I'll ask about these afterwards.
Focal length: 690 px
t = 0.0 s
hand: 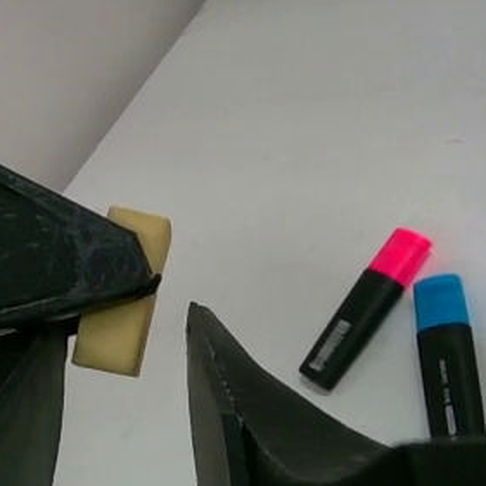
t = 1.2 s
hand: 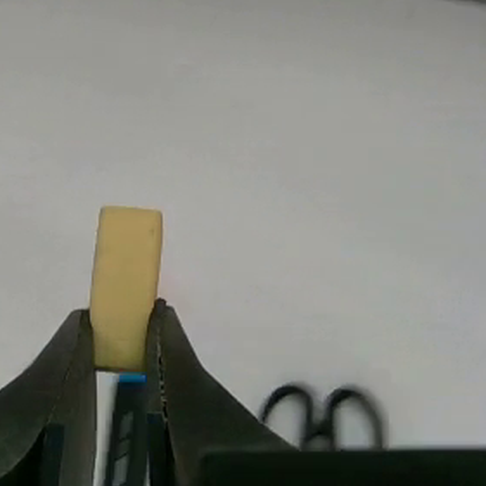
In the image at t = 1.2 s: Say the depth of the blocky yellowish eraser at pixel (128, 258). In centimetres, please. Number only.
14

